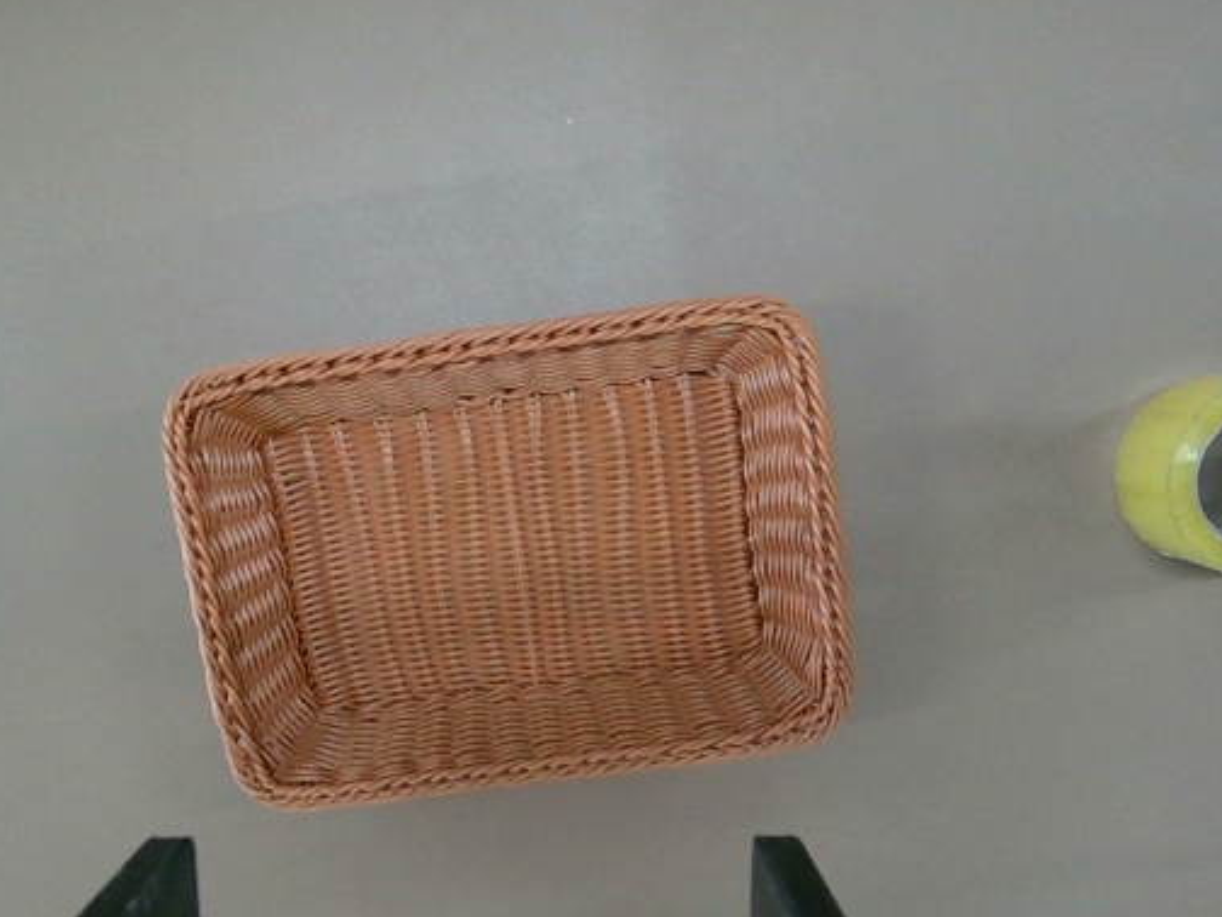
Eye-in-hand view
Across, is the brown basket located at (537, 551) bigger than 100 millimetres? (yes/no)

Yes.

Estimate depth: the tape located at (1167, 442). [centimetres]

~51.9 centimetres.

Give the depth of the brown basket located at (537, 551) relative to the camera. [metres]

~0.556 metres.

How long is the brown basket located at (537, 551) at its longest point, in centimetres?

~34.4 centimetres.

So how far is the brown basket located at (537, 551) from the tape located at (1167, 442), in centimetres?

~35.8 centimetres.

